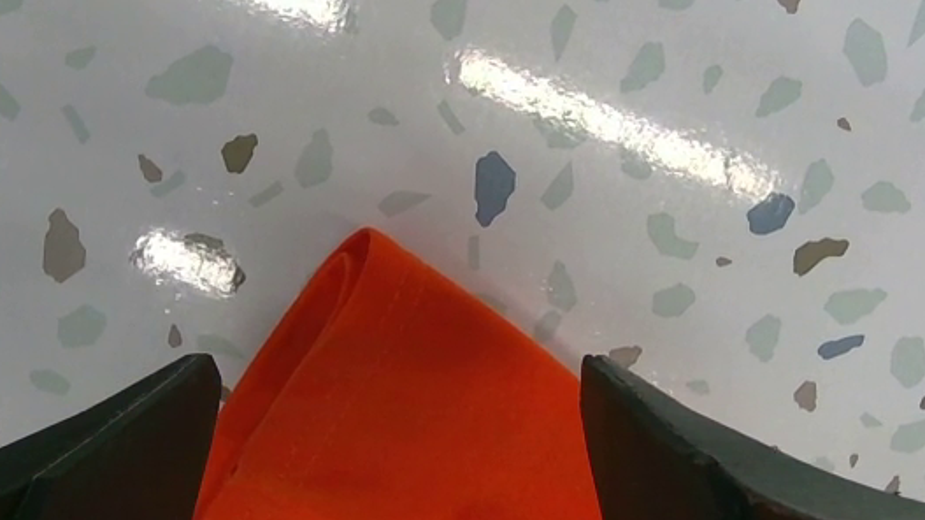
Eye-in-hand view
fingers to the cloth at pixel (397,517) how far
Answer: 8.1 cm
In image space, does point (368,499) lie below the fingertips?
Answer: yes
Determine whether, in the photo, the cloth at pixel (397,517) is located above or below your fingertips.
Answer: below
